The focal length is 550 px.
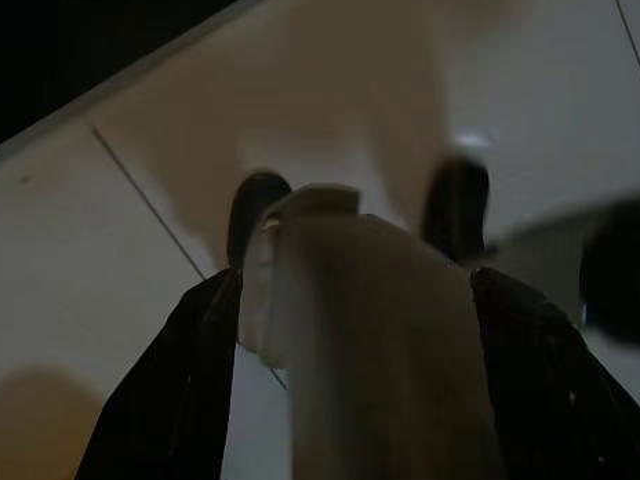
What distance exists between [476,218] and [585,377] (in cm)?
56.7

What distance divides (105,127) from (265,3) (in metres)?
0.19

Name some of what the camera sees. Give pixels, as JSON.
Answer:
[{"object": "pale cylindrical container", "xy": [357, 375]}]

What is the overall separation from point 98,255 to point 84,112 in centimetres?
13.9

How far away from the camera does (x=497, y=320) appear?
0.325ft

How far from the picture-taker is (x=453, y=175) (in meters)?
0.61

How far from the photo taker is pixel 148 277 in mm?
565

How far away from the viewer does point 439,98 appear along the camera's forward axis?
0.59m

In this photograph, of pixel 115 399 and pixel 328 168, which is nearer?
pixel 115 399

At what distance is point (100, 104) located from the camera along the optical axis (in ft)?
1.68

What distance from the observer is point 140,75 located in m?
0.52

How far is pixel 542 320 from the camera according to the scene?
0.09 m

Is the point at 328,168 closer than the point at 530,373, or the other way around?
the point at 530,373

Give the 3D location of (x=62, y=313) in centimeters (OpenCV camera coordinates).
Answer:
(-25.6, 7.3, 54.9)

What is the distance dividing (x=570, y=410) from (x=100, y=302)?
54.5 cm

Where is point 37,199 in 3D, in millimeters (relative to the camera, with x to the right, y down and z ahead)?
(-267, -38, 521)

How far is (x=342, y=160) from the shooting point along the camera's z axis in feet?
1.89
